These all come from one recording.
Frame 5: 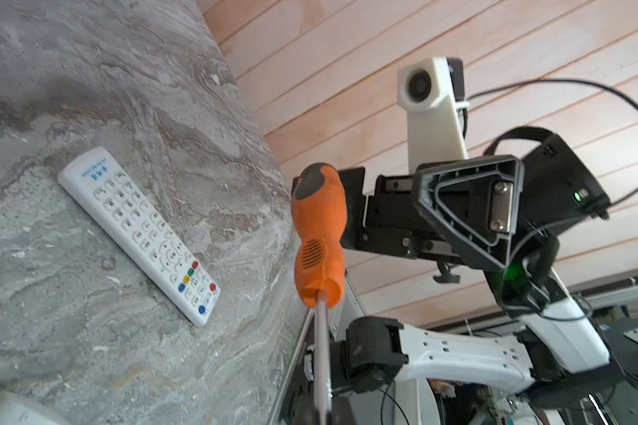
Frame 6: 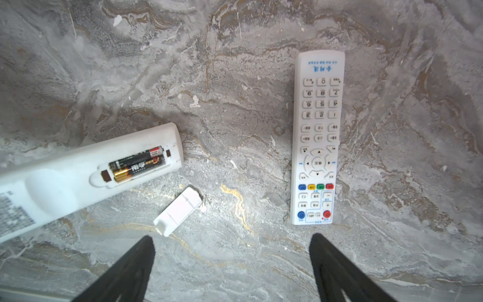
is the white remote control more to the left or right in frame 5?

left

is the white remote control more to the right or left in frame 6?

right

